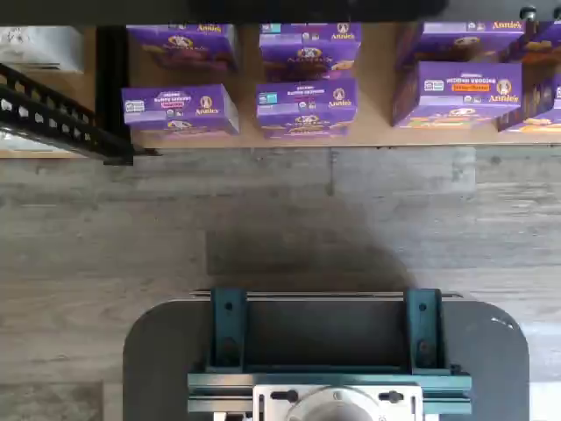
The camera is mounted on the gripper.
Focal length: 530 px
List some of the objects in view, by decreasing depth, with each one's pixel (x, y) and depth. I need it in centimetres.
1. white box: [8, 141], 89.2 cm
2. white box: [60, 48], 86.4 cm
3. purple box: [214, 46], 81.7 cm
4. purple box: [541, 43], 79.2 cm
5. purple box: [540, 111], 77.4 cm
6. purple box: [443, 41], 77.2 cm
7. purple box: [289, 52], 76.9 cm
8. purple box: [174, 112], 74.5 cm
9. purple box: [316, 108], 73.7 cm
10. purple box: [434, 95], 72.2 cm
11. black metal shelf post: [29, 109], 66.3 cm

